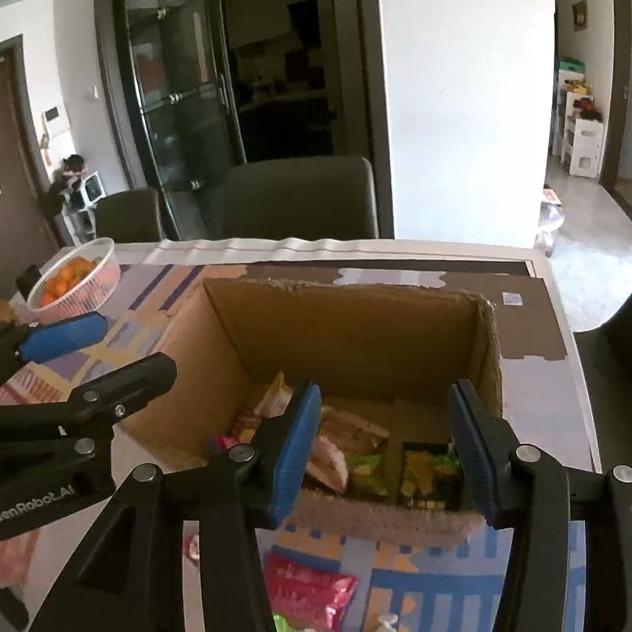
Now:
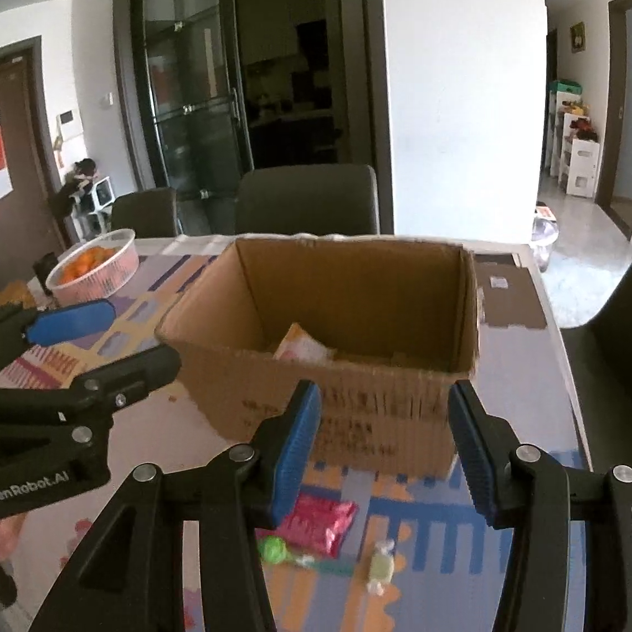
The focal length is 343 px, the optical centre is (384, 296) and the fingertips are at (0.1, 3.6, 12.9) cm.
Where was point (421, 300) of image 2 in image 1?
[429, 350]
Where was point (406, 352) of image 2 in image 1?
[411, 397]
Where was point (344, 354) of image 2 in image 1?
[339, 400]
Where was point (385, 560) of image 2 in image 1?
out of view
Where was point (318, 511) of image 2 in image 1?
[316, 588]
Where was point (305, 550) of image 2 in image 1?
[306, 624]
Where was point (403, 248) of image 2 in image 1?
[407, 296]
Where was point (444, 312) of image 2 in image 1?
[457, 360]
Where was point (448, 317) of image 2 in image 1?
[461, 365]
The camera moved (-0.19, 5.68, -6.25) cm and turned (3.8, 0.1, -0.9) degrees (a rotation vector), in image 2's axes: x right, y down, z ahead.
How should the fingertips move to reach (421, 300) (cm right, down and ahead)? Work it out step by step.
Same point in image 1: (429, 350)
Lens distortion: small
Corrected for the turn = (429, 350) rotated by (-3.8, -0.1, 0.9) degrees = (428, 374)
Disparity in y = 374 − 300 = 74 px
Pixels from centre = 374 − 296 = 78 px
Depth = (focal length × move down − pixels from centre × move ahead) / disparity = (343 × 5.68 − 78 × (-6.25)) / 74 = (1948.24 − (-487.5)) / 74 = 2435.74 / 74 = 32.9 cm
Right of the camera = (x − centre x) × depth / focal length = (421 − 384) × 32.9 / 343 = 3.5 cm
Down from the camera = (y − centre y) × depth / focal length = (300 − 296) × 32.9 / 343 = 0.4 cm
Offset = (right, down, depth) − fingertips = (3.5, 0.4, 32.9) − (0.1, 3.6, 12.9) = (3.4, -3.2, 20.0) cm
Between the fingers? no
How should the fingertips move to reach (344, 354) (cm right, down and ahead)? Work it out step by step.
Same point in image 1: (339, 400)
Lens distortion: small
Corrected for the turn = (339, 400) rotated by (-3.8, -0.1, 0.9) degrees = (336, 425)
Disparity in y = 425 − 354 = 71 px
Pixels from centre = 425 − 296 = 129 px
Depth = (focal length × move down − pixels from centre × move ahead) / disparity = (343 × 5.68 − 129 × (-6.25)) / 71 = (1948.24 − (-806.25)) / 71 = 2754.49 / 71 = 38.8 cm
Right of the camera = (x − centre x) × depth / focal length = (344 − 384) × 38.8 / 343 = -4.5 cm
Down from the camera = (y − centre y) × depth / focal length = (354 − 296) × 38.8 / 343 = 6.6 cm
Offset = (right, down, depth) − fingertips = (-4.5, 6.6, 38.8) − (0.1, 3.6, 12.9) = (-4.6, 3.0, 25.9) cm
Between the fingers? no
